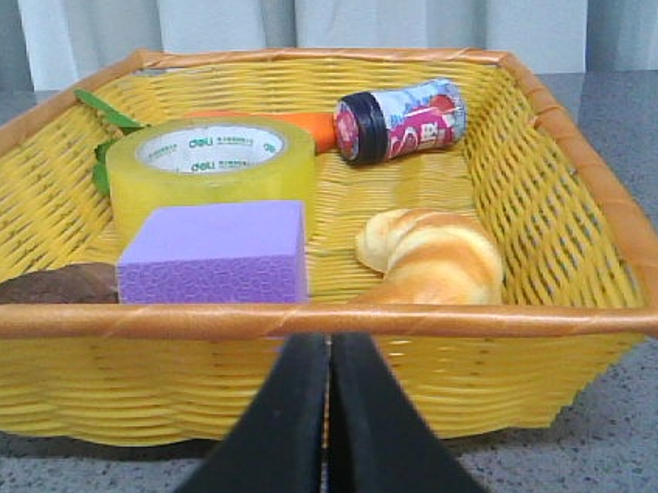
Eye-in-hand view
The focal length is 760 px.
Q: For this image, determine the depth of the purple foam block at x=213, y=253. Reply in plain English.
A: The z-distance from the camera to the purple foam block at x=213, y=253 is 10.0 inches.
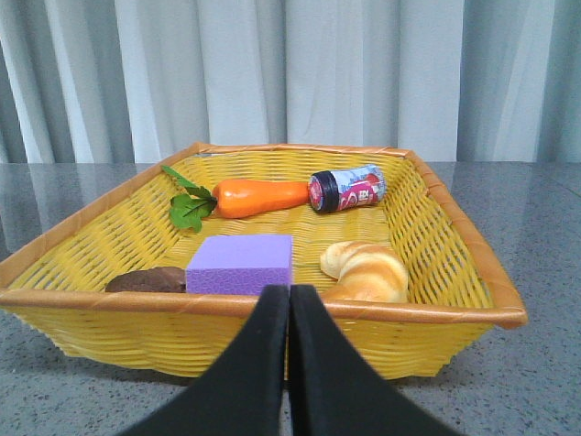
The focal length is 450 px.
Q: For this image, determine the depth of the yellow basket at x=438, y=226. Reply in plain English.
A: The z-distance from the camera to the yellow basket at x=438, y=226 is 14.1 inches.
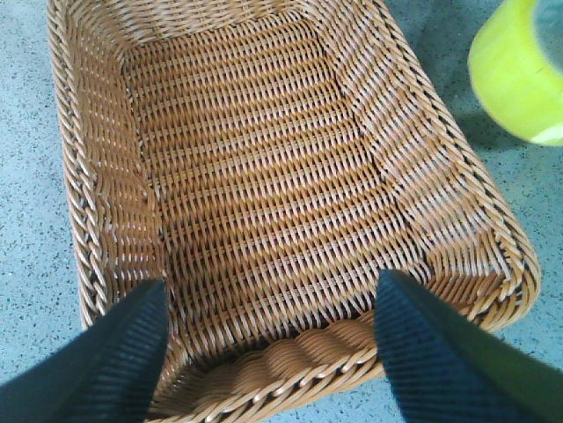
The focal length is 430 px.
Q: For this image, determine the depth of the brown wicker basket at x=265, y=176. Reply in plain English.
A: The z-distance from the camera to the brown wicker basket at x=265, y=176 is 12.6 inches.
